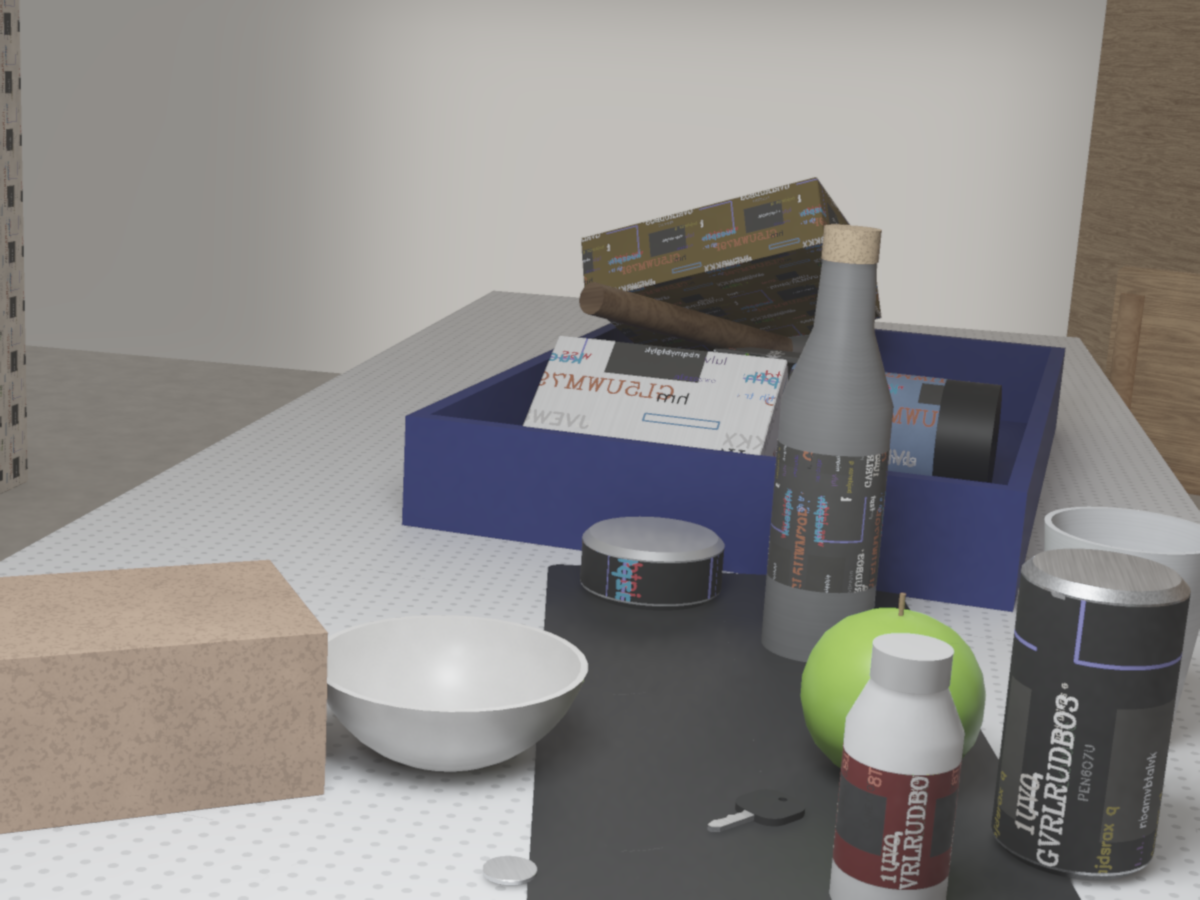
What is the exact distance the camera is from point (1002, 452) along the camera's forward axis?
4.797ft

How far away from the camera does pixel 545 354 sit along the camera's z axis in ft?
4.545

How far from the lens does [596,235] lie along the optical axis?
4.600 feet

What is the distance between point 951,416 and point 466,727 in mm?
633

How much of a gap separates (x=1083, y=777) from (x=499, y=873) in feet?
0.764

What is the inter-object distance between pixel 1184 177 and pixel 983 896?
4.764 metres

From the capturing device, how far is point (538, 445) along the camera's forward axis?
110.5 cm

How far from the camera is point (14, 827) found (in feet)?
2.229

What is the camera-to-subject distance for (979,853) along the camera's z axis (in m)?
0.709

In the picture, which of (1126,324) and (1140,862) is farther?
(1126,324)

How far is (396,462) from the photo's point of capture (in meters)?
1.315

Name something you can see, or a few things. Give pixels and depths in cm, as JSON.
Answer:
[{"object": "can", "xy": [651, 563], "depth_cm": 98.5}]

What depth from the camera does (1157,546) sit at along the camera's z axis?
86.3cm

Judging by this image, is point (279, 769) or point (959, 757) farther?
point (279, 769)

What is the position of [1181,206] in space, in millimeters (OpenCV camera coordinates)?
(1720, -720, 5075)

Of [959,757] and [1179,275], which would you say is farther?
[1179,275]

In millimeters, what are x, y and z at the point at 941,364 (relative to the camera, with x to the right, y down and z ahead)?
(319, -80, 1605)

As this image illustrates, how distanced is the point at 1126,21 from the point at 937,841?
520.4cm
